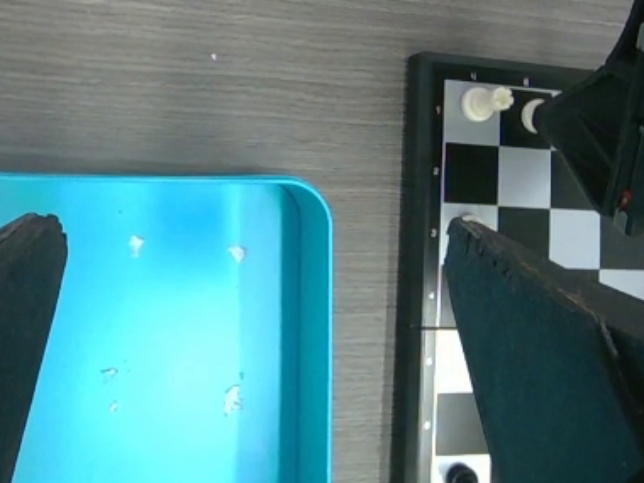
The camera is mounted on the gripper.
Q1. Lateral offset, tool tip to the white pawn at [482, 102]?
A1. The lateral shift required before the jaws line up with the white pawn at [482, 102] is 11.7 cm to the right.

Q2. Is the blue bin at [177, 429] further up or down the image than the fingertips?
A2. The blue bin at [177, 429] is further down in the image.

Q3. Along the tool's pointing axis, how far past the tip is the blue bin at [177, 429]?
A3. To be level with the blue bin, the gripper must still advance 2.0 cm.

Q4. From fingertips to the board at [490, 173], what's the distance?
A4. From the fingertips, the distance to the board comes to 23.3 cm.

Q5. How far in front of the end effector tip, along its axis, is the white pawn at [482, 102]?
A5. The forward distance from the fingertips along the tool axis to the white pawn at [482, 102] is 16.0 cm.

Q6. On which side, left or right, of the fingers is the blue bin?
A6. Aligning the TCP with the blue bin requires a shift to the left.

